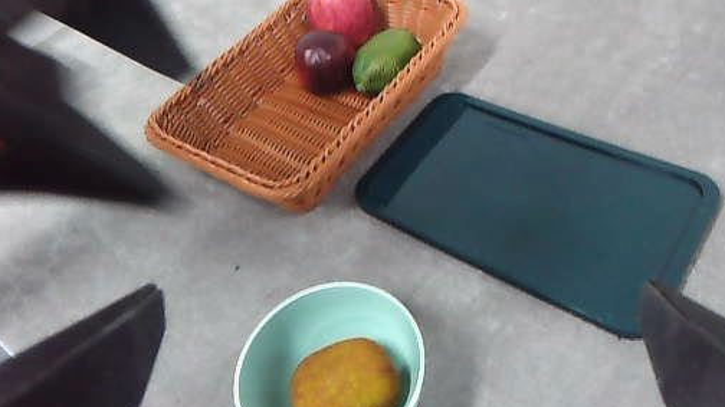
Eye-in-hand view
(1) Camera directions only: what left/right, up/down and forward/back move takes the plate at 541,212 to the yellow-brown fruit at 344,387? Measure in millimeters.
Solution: left by 149 mm, down by 98 mm, back by 118 mm
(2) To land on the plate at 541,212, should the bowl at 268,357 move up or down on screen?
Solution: up
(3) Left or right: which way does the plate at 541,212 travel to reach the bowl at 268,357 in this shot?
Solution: left
